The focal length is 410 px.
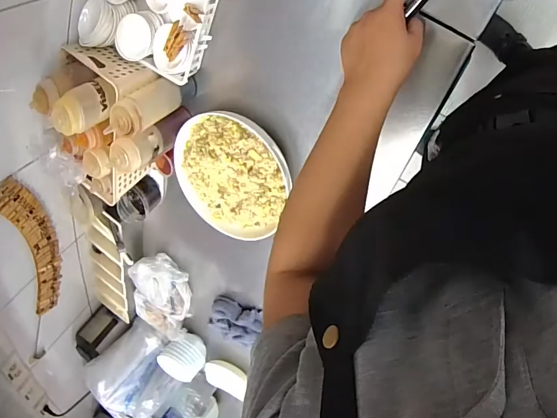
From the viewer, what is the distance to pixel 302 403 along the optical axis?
0.23 meters

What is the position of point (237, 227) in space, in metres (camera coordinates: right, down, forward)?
(-0.077, 0.034, 0.748)

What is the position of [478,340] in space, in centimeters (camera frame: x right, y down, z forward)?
(8.9, 6.4, 16.5)

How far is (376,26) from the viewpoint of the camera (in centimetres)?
39.0

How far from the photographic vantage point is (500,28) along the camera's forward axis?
99.5 centimetres

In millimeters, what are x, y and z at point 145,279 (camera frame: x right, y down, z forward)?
(-335, 172, 957)

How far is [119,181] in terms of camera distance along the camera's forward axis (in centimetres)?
70.6

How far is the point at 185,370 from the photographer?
107.2 centimetres

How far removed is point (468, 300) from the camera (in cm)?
18.7

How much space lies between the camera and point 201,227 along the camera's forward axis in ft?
3.92

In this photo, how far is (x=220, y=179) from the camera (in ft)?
2.20

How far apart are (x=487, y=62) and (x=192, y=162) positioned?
0.91 meters

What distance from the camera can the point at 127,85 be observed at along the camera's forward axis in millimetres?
584

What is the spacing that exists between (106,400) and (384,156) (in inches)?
40.82
